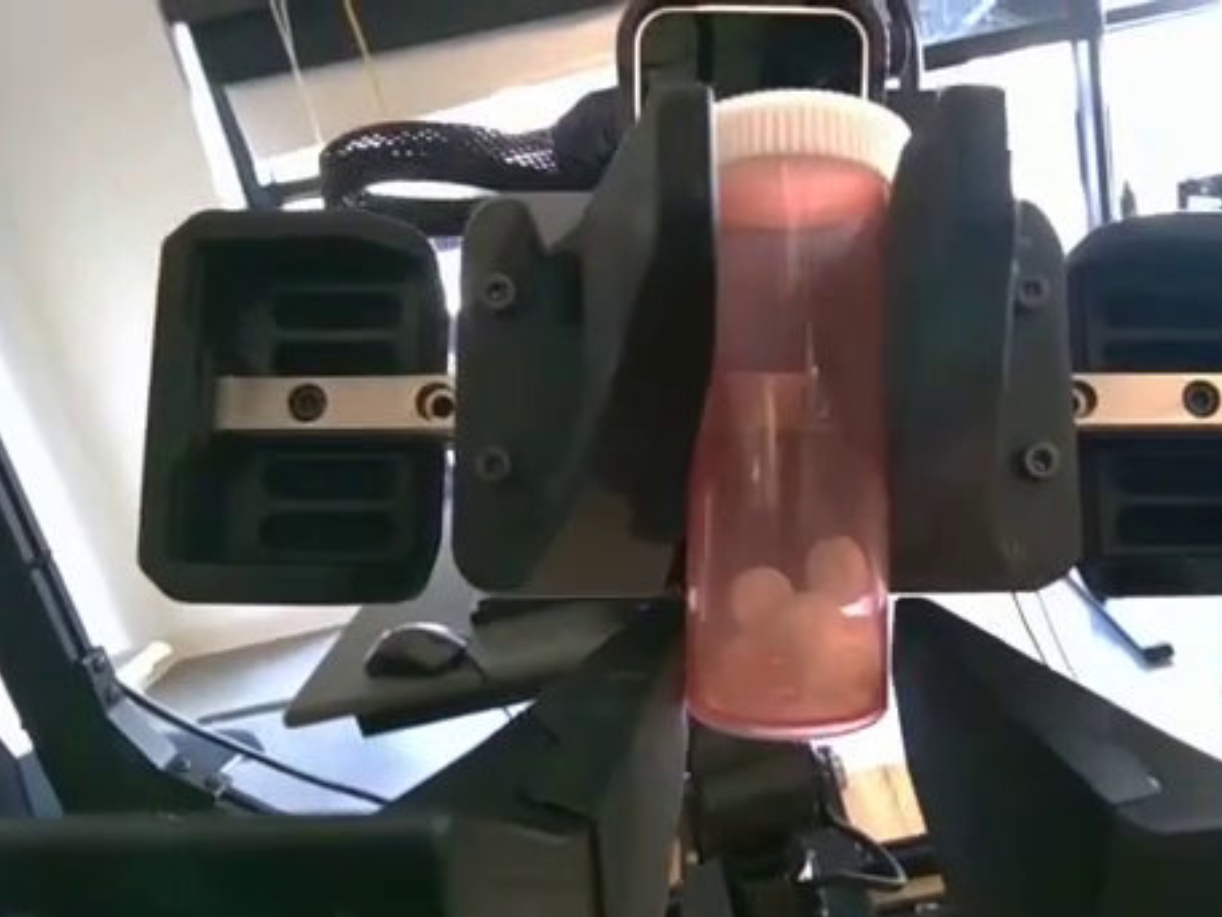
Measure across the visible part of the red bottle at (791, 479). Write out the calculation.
True size ≈ 7.5 cm
Edges: (782, 739), (805, 91)
Apparent size = sqrt((805 - 782)^2 + (739 - 91)^2) = 648 px
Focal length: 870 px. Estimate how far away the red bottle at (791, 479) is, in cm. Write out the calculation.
Depth = focal length * true size / apparent size = 870 * 7.5 / 648 = 10.1 cm
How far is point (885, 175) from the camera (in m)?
0.10
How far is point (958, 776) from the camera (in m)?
0.09
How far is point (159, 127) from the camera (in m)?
3.02
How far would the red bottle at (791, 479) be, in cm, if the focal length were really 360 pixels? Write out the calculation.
Depth = focal length * true size / apparent size = 360 * 7.5 / 648 = 4.2 cm
